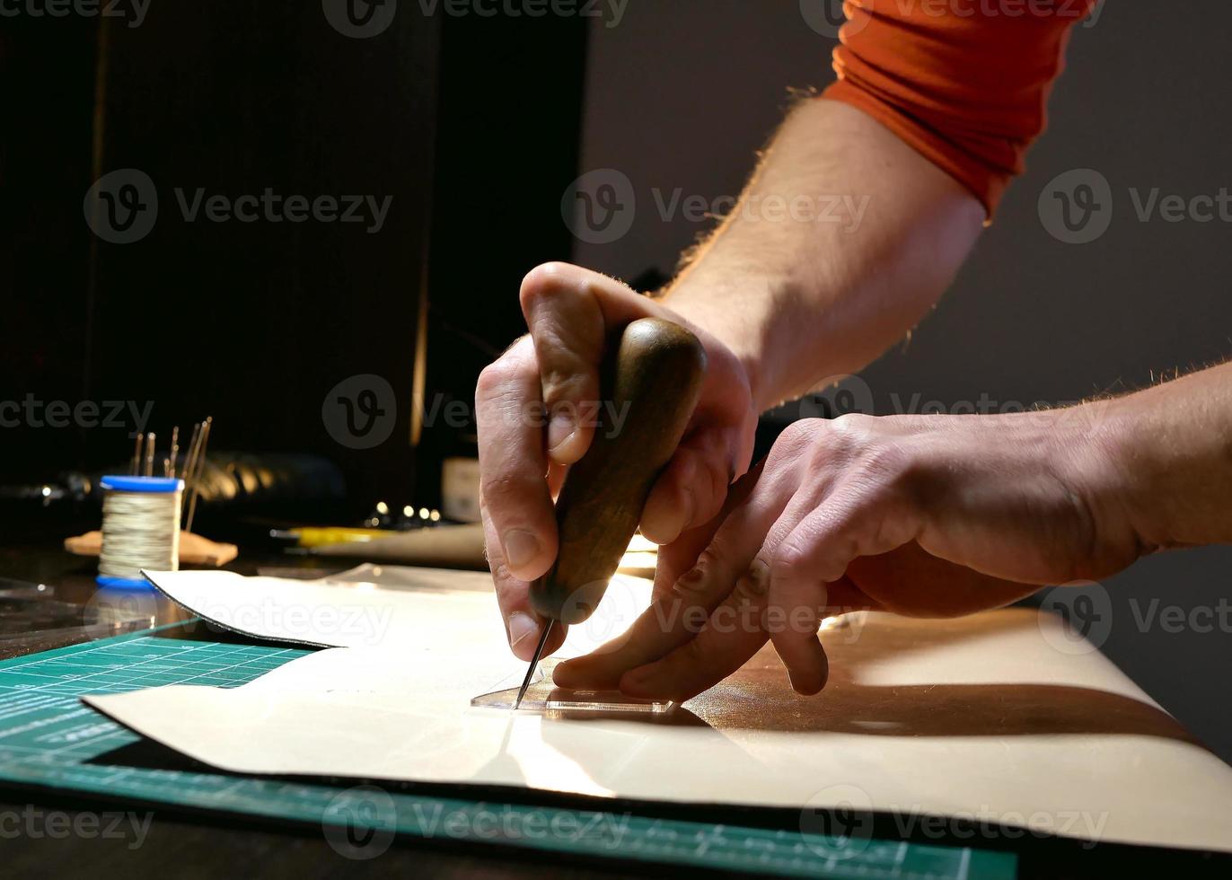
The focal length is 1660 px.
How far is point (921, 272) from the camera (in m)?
0.840
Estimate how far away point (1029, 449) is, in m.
0.498
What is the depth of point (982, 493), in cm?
49.1
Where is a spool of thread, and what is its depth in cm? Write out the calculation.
Position in the image: (139, 528)
Opposite edges: (125, 585), (152, 477)
Apparent size = √((152 - 125)² + (585 - 477)²) = 111 px
Physical size ≈ 4.8 cm
Depth = focal length · physical size / apparent size = 1660 · 4.8 / 111 = 71.8 cm
